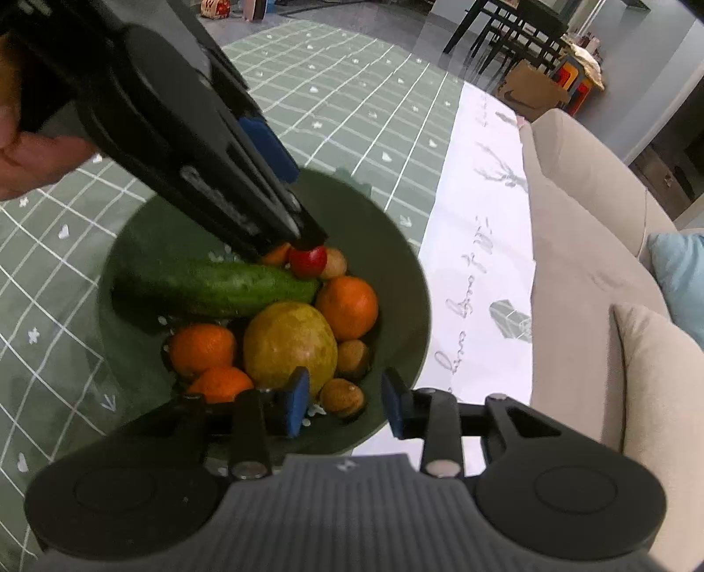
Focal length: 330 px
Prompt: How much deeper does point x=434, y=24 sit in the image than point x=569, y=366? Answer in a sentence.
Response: Point x=434, y=24 is farther from the camera than point x=569, y=366 by 2.481m.

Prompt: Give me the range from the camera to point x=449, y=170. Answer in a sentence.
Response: The depth at point x=449, y=170 is 0.410m.

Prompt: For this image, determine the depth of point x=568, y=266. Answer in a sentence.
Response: The depth at point x=568, y=266 is 0.392m.

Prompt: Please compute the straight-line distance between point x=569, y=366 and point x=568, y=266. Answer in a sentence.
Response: Taking depth into account, point x=569, y=366 and point x=568, y=266 are 0.164m apart.

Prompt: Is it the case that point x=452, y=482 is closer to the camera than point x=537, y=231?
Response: Yes

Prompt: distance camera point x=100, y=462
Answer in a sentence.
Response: The camera is separated from point x=100, y=462 by 0.049m.

